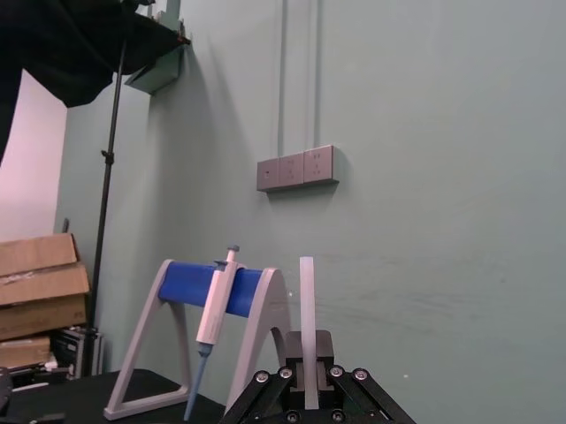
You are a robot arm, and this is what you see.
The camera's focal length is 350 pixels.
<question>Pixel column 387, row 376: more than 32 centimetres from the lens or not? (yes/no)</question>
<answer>yes</answer>
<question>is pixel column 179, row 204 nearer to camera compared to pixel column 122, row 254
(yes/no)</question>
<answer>yes</answer>
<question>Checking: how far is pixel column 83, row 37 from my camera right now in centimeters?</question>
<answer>111.5</answer>
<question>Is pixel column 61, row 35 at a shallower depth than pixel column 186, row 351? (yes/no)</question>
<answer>no</answer>
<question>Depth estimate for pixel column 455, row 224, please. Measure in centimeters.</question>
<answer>68.6</answer>
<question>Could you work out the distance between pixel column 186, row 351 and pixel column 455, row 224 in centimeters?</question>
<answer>59.1</answer>
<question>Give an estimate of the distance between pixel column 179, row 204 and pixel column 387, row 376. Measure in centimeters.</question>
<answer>96.1</answer>
